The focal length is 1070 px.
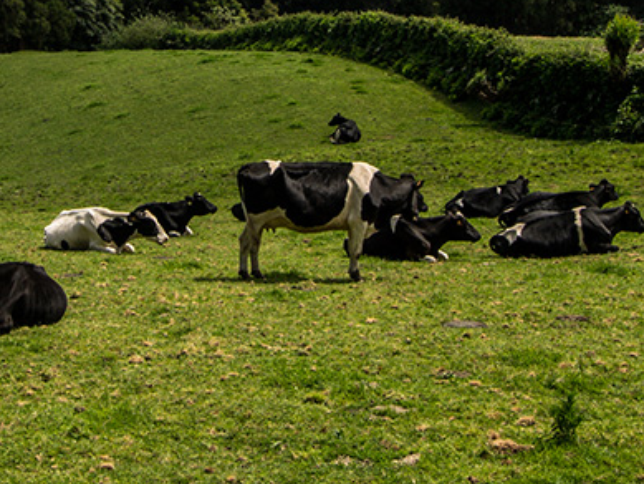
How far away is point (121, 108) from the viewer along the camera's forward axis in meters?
41.8

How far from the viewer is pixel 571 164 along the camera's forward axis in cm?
2842

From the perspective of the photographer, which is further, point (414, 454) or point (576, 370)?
point (576, 370)

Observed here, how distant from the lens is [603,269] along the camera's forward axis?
16.1 meters

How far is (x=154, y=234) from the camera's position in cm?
2068

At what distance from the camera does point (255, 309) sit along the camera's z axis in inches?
527

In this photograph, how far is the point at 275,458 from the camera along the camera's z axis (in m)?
8.21

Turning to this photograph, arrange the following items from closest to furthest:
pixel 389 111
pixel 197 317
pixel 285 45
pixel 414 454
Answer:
1. pixel 414 454
2. pixel 197 317
3. pixel 389 111
4. pixel 285 45

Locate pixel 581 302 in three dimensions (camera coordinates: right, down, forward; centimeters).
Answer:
(319, 75, 1358)

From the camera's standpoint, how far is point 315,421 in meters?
8.98

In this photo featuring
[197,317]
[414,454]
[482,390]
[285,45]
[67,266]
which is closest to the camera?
[414,454]

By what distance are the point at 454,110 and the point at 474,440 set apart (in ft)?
106

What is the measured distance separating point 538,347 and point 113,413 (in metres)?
4.55

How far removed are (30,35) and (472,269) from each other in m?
64.1

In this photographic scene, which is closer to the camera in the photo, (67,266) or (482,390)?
(482,390)

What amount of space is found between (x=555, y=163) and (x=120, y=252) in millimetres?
13897

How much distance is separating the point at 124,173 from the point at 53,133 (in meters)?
8.86

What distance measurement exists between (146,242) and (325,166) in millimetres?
6038

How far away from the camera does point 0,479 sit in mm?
7777

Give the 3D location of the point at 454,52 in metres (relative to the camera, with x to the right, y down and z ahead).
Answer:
(5.26, -7.61, 43.91)

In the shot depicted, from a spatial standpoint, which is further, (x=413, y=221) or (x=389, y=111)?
(x=389, y=111)

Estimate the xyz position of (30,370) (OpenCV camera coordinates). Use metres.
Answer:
(-2.93, 1.29, 10.60)

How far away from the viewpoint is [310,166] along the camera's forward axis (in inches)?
613
